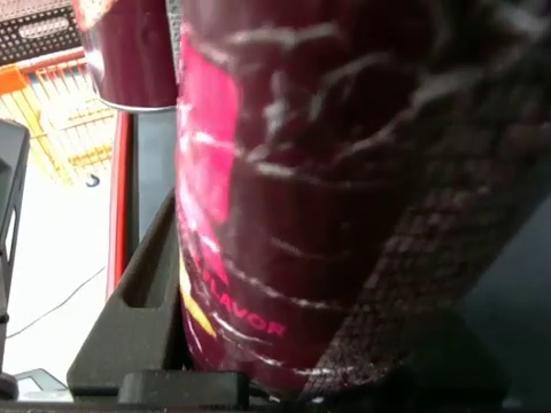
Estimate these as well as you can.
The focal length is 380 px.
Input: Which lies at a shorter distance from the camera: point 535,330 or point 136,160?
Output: point 535,330
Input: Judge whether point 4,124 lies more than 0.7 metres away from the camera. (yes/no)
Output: No
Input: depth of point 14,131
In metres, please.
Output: 0.467
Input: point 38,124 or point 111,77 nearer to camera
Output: point 111,77
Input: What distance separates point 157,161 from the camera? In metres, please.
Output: 0.235
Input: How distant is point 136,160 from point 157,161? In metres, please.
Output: 0.014
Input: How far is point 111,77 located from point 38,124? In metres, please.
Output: 0.680
